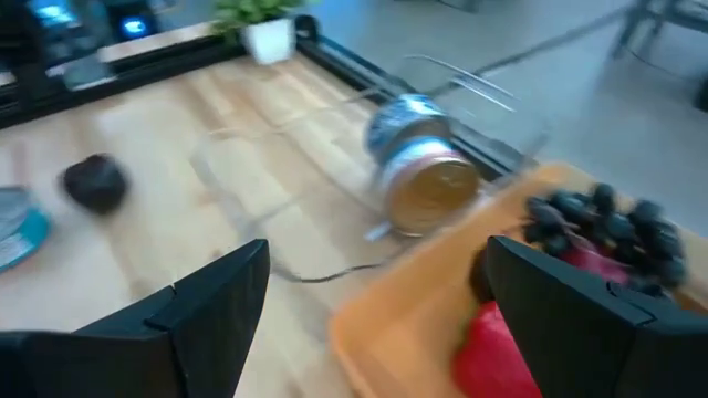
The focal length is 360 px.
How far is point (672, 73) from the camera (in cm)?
225.4
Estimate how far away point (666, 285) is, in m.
0.25
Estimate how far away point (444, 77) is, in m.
2.25
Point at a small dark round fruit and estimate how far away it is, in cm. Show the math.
Location: (603, 191)
Opposite edges: (602, 184), (602, 213)
Size in the image = 213 - 184 = 29 px
True size ~ 2.3 cm
Depth = focal length * true size / size in the image = 360 * 2.3 / 29 = 28.6 cm
